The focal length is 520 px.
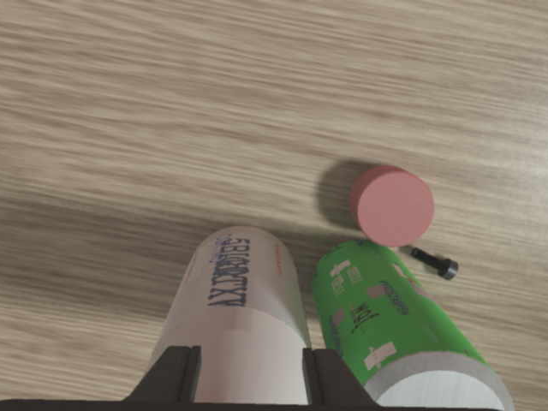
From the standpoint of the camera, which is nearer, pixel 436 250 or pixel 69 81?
pixel 69 81

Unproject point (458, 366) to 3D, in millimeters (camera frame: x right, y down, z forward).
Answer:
(56, 49, 161)

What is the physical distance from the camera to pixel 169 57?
266mm

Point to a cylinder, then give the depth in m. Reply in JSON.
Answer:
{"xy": [391, 205], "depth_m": 0.262}

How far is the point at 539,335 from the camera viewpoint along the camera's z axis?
30.5 cm

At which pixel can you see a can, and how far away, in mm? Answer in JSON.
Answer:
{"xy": [398, 333], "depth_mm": 177}

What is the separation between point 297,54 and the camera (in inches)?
10.54

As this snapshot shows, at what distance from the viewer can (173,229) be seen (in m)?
0.286

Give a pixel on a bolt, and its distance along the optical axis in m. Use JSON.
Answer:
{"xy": [442, 266], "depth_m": 0.286}

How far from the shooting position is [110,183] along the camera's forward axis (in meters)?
0.279

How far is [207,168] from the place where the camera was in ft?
0.915

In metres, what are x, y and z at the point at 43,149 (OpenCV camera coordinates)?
(-0.125, -0.030, 0.274)

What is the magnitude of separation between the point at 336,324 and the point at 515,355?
15.2 cm

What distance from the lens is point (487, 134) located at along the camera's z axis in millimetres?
279

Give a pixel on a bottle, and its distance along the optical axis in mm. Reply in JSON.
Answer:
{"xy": [241, 319], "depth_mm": 168}

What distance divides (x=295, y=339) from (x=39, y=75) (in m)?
0.195

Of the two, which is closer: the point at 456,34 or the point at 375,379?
the point at 375,379

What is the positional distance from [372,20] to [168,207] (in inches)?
5.72

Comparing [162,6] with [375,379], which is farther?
[162,6]

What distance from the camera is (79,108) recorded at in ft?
0.887

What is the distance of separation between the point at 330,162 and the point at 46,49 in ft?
0.525
